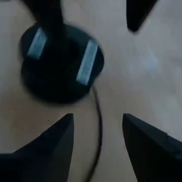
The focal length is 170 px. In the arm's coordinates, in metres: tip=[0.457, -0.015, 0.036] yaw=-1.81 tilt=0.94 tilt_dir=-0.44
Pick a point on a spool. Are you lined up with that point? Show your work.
Spool: at (61, 63)
Where the gripper would land if lowered straight down: (85, 134)
Offset right in the picture ≈ -0.027 m
Offset up in the picture ≈ 0.049 m
Picture right, in the arm's axes = (cos(yaw), sin(yaw)) = (cos(-1.81), sin(-1.81)) = (-0.237, -0.972)
Picture up, in the arm's axes = (-sin(yaw), cos(yaw)) = (0.972, -0.237)
Move = offset right × picture right + offset up × picture up = -0.027 × (-0.237, -0.972) + 0.049 × (0.972, -0.237) = (0.054, 0.015) m
Target = tip + move = (0.457, -0.015) + (0.054, 0.015) = (0.511, 0.000) m
Distance to move = √(0.054² + 0.015²) = 0.056 m
Lined up (within 0.02 m)? 0.056 ≥ 0.02, so no
